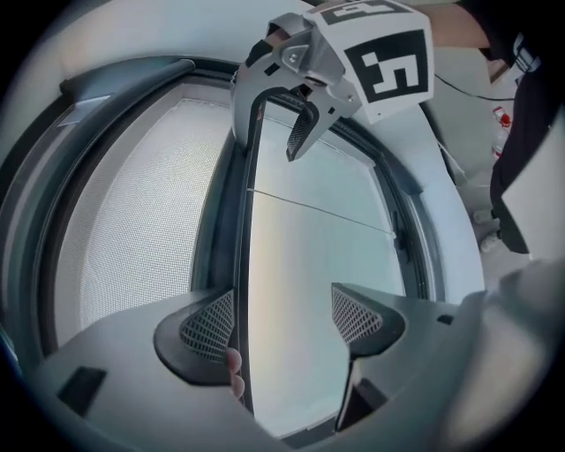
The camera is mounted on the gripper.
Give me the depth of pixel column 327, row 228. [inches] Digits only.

10.8

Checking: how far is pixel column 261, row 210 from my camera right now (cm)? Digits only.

22.5

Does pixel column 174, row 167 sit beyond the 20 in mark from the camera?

no

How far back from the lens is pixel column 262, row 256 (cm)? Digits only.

19.7

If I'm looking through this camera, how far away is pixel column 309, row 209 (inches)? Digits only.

10.7

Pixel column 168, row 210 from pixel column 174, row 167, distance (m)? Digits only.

0.085

